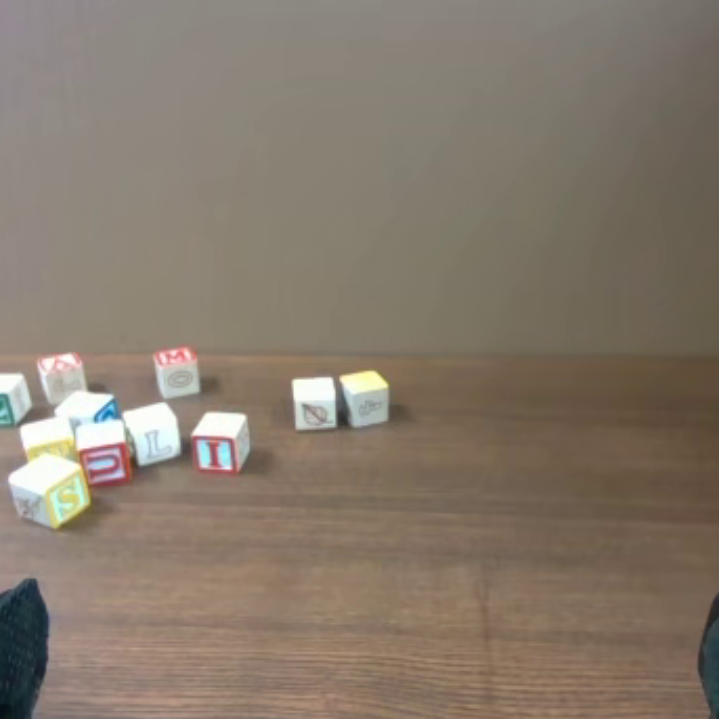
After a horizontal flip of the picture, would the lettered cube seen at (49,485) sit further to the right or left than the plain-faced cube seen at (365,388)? Right.
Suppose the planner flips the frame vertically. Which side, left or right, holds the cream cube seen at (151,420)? Left.
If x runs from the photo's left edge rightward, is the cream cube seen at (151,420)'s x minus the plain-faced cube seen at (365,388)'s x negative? Yes.
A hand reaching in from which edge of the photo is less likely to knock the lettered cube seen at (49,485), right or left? Right.
